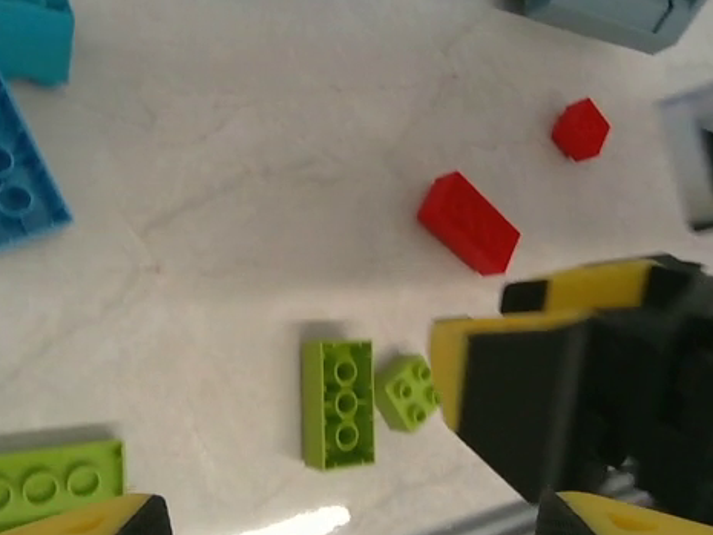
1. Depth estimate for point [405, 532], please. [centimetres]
33.6 centimetres
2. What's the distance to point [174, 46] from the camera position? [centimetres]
29.4 centimetres
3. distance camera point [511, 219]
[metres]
0.415 metres
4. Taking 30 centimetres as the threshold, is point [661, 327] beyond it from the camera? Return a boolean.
false
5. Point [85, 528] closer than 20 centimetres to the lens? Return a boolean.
true
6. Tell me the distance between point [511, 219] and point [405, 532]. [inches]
8.4 inches
